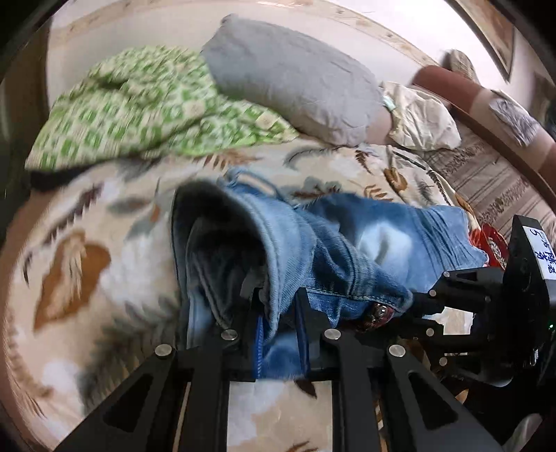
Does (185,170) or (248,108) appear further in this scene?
(248,108)

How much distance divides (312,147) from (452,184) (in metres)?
0.586

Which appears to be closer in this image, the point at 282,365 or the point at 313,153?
the point at 282,365

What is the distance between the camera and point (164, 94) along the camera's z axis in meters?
0.322

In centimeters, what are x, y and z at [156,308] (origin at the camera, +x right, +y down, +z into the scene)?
(-11.5, 6.7, 17.4)

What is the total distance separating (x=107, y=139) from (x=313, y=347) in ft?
1.540

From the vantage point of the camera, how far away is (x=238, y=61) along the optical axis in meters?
0.414

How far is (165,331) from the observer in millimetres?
162

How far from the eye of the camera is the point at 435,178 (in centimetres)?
60.4

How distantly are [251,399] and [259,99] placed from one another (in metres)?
0.587

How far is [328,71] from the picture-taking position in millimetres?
466

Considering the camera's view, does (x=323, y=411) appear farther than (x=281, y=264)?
Yes

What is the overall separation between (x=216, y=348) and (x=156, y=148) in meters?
0.428

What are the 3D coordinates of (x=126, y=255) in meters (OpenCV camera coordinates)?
(-0.173, 0.020, 0.201)

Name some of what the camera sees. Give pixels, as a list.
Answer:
- bed (87, 271)

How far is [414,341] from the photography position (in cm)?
12.8

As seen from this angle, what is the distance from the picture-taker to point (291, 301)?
10.5 centimetres

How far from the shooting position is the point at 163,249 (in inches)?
8.72
